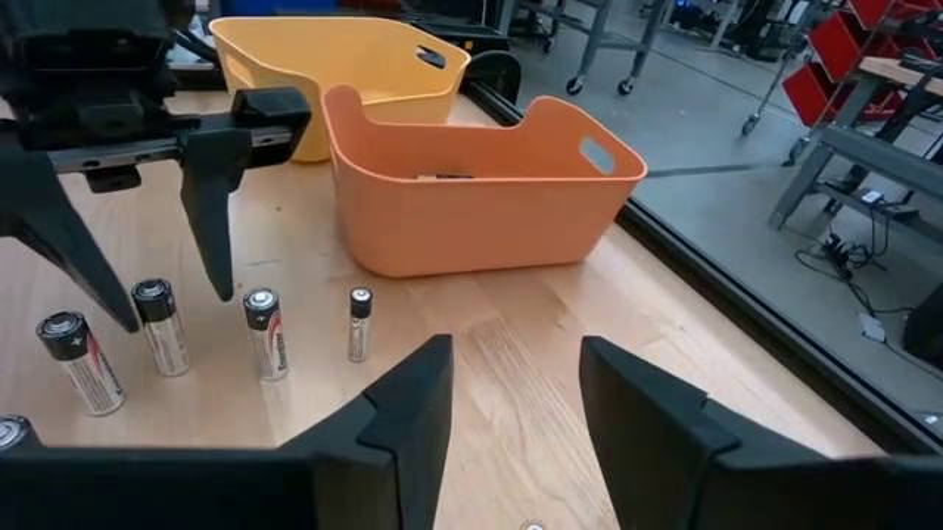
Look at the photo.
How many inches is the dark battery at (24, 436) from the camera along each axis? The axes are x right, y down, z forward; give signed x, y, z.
[-5.4, 2.0, 5.7]

